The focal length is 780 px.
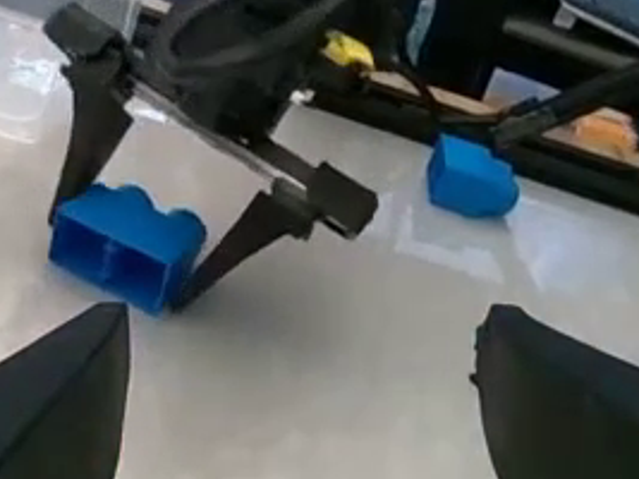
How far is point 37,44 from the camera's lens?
427 millimetres

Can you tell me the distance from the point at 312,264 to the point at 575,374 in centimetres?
36.1

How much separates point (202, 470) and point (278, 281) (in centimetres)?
14.3

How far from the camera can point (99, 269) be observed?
36.1cm

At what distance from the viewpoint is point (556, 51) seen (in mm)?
908

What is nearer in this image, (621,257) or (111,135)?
(111,135)

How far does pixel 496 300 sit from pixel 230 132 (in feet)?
0.658

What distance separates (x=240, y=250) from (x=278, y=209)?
28 mm

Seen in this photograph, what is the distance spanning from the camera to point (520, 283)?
1.654ft

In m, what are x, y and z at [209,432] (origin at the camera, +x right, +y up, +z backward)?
(-0.045, -0.077, -0.310)

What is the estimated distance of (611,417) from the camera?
77 millimetres

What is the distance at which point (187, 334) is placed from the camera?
0.357 m

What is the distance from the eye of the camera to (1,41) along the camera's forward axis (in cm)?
42.1

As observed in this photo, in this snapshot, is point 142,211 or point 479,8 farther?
point 479,8

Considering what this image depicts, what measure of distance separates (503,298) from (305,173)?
0.176m

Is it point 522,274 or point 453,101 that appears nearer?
point 522,274

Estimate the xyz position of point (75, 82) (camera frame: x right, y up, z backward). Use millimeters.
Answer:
(-116, 74, -353)

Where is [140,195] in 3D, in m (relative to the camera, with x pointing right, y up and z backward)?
(-0.090, 0.022, -0.379)

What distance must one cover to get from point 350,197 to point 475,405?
11.8cm

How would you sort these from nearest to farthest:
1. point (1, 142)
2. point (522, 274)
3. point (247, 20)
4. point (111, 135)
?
point (247, 20), point (111, 135), point (1, 142), point (522, 274)

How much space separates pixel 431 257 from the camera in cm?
49.5

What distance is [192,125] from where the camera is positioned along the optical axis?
0.374m

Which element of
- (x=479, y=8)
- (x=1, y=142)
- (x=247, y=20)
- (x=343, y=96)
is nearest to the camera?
(x=247, y=20)
